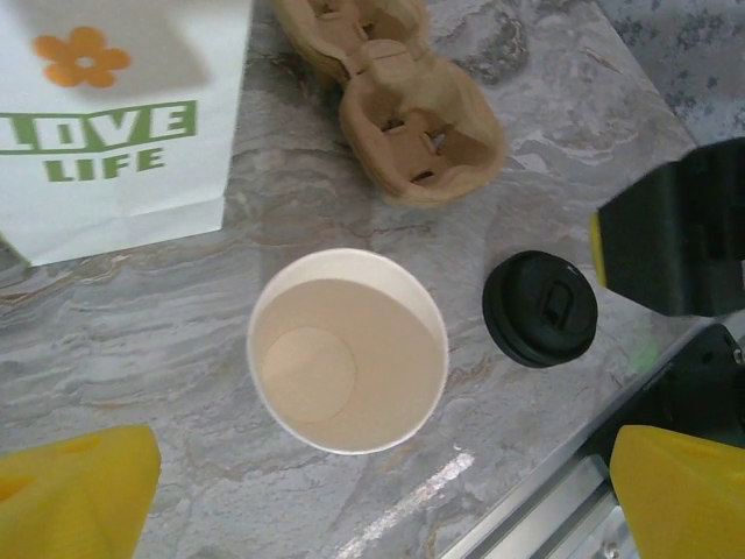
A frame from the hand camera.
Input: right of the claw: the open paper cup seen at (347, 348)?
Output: no
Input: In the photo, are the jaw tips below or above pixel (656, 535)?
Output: above
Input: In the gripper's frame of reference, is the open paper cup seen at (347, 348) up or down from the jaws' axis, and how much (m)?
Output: 0.100 m down
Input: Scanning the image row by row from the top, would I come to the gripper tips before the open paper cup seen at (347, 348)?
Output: no
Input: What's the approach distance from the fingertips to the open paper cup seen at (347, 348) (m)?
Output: 0.185 m
